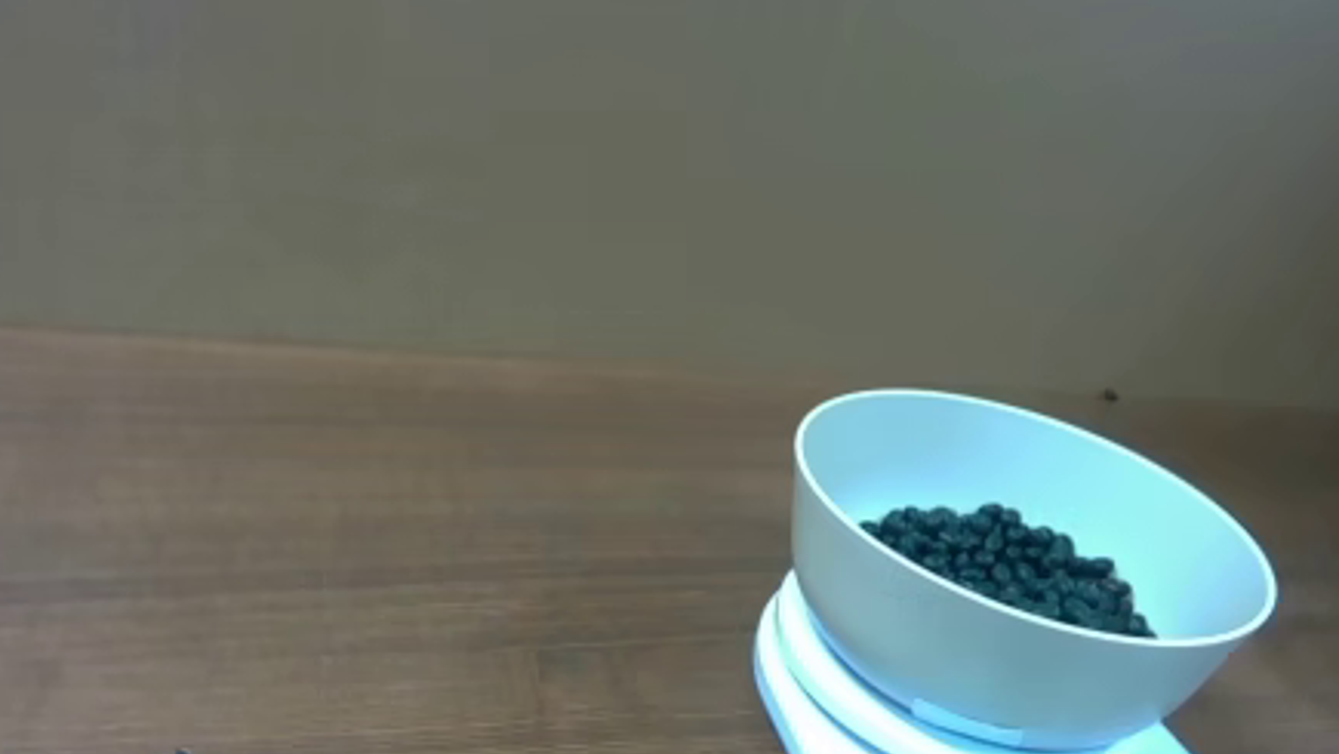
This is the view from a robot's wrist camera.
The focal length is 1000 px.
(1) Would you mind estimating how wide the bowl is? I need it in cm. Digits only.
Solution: 13.7
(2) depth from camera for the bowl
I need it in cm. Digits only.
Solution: 29.7
